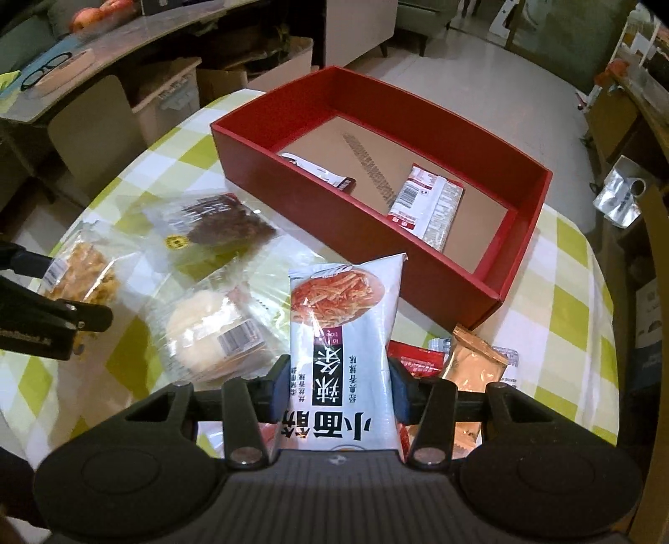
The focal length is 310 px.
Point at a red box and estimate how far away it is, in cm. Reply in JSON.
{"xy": [284, 119], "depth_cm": 30.6}
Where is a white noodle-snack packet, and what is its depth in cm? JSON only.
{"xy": [342, 306], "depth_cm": 13.7}
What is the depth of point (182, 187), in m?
0.293
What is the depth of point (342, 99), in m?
0.338
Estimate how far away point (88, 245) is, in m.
0.171
